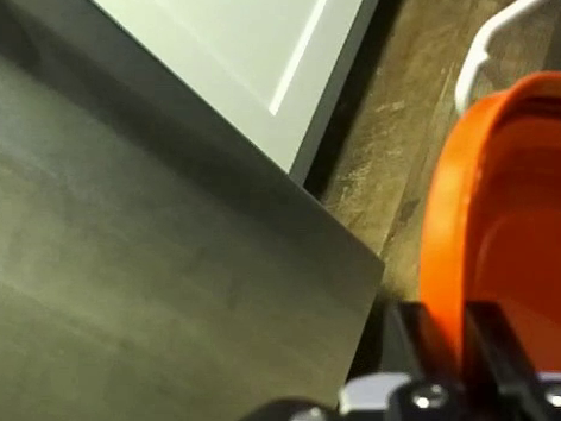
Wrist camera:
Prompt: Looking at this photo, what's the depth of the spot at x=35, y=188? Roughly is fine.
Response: 72 centimetres.

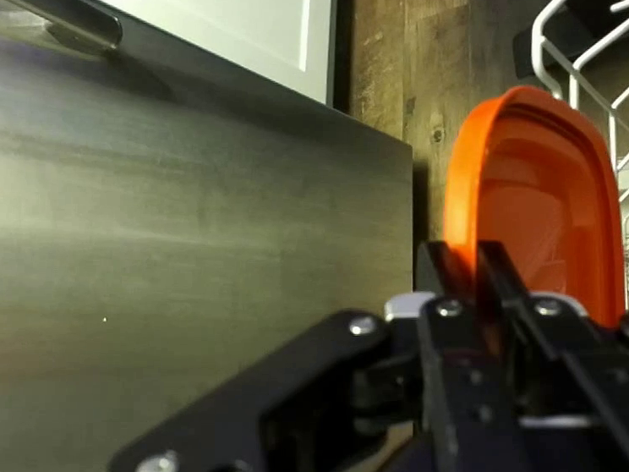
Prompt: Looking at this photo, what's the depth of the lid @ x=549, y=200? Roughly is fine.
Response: 23 centimetres.

